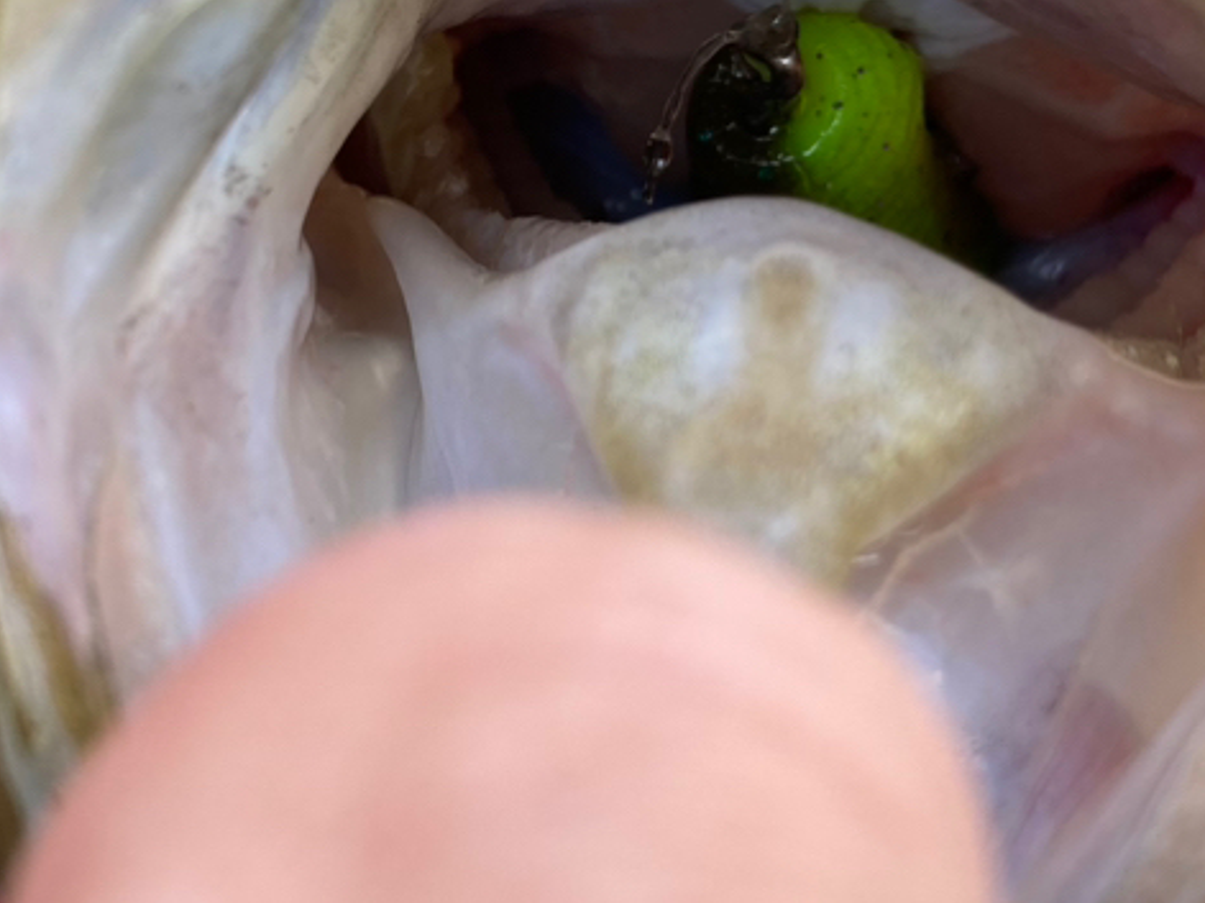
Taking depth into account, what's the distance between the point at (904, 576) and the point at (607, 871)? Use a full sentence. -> The estimated distance from the point at (607, 871) to the point at (904, 576) is 3cm.
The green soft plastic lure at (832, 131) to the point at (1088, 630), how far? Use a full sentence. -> The distance from the green soft plastic lure at (832, 131) to the point at (1088, 630) is 2cm.
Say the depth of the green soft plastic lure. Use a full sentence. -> The picture puts the green soft plastic lure at a depth of 9cm.
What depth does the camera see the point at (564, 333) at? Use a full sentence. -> The distance between the lens and the point at (564, 333) is 9cm.
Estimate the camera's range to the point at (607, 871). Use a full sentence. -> The z-distance from the camera to the point at (607, 871) is 5cm.
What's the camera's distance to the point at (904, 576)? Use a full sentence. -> The range from the camera to the point at (904, 576) is 9cm.
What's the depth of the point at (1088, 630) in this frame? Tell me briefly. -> Measured from the camera, the point at (1088, 630) is 9cm away.
